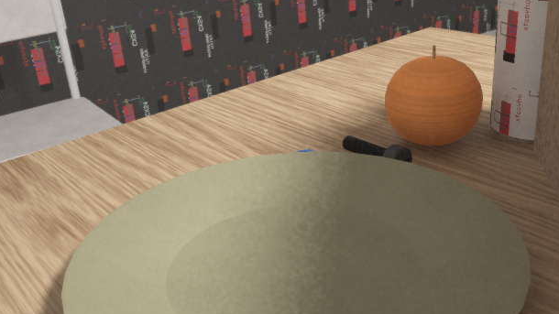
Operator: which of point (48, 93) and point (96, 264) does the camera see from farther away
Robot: point (48, 93)
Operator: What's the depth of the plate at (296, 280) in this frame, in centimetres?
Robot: 34.2
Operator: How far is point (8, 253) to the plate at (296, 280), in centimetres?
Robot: 19.5
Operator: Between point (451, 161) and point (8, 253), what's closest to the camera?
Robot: point (8, 253)
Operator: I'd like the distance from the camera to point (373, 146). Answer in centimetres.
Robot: 46.9
